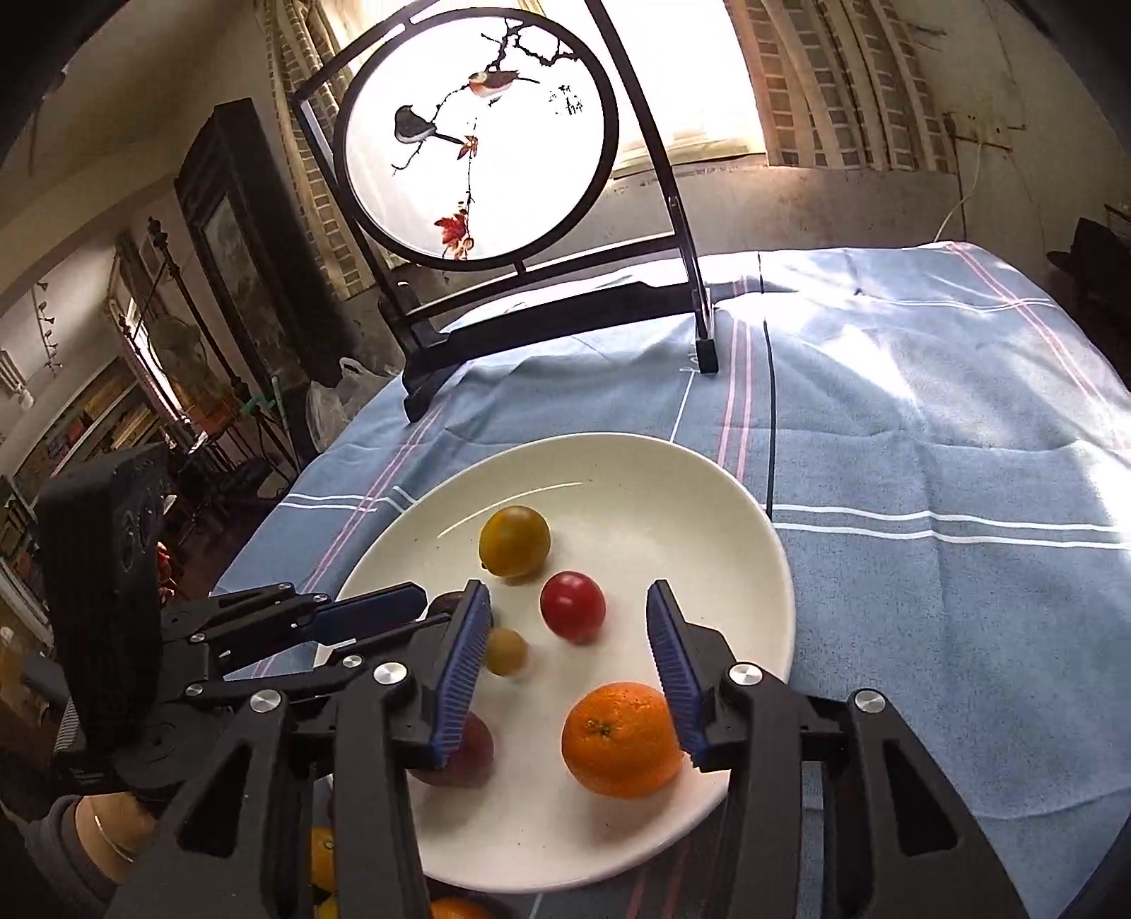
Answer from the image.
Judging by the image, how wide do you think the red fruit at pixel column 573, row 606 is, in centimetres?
3.2 centimetres
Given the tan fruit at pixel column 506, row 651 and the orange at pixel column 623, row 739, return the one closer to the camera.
the orange
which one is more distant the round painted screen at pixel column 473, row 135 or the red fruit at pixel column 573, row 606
the round painted screen
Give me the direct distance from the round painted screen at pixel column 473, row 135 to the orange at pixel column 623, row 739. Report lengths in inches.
18.8 inches
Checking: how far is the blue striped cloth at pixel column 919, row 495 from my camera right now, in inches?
7.4 inches
